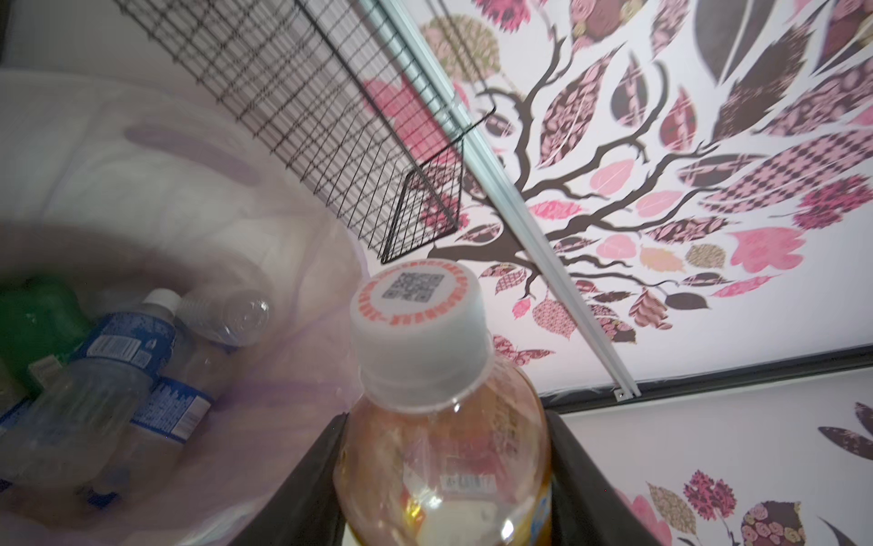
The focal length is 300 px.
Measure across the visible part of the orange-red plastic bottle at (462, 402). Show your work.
Real span: about 4.5 cm
Edges: (358, 402), (539, 402)
Span in the image = 539 - 358 = 181 px
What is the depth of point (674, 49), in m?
0.310
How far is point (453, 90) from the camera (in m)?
0.326
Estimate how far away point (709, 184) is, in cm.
41.1
